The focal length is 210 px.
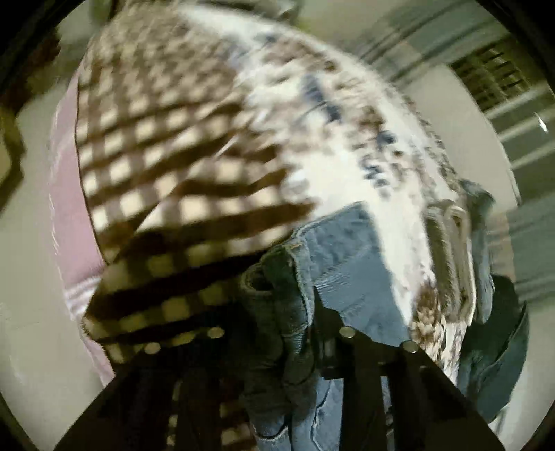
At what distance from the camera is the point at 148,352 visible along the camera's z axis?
59 millimetres

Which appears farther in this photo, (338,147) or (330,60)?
(330,60)

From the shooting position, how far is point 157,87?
149 millimetres

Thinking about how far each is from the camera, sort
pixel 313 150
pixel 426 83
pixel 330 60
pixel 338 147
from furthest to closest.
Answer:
pixel 426 83
pixel 330 60
pixel 338 147
pixel 313 150

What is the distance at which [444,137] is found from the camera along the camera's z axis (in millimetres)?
1236

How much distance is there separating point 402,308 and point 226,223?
274 millimetres

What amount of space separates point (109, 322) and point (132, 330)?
18 millimetres

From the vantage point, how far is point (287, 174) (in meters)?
0.200

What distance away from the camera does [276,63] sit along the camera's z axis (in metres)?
0.257

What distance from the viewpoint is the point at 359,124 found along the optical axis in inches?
12.85

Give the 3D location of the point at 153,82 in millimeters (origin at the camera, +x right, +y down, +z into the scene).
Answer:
(-130, -155, 148)

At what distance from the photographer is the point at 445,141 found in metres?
1.245

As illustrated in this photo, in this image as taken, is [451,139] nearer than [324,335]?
No

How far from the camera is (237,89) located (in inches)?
7.78

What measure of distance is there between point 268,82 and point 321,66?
8.59 inches

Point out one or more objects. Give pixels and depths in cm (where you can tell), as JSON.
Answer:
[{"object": "jeans", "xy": [277, 298]}, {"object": "pink cloth", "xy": [66, 207]}, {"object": "brown-and-cream checked blanket", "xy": [156, 146], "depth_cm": 14.2}]

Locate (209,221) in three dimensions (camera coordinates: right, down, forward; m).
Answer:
(-0.052, -0.008, 0.151)

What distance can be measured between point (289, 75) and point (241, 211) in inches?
9.82
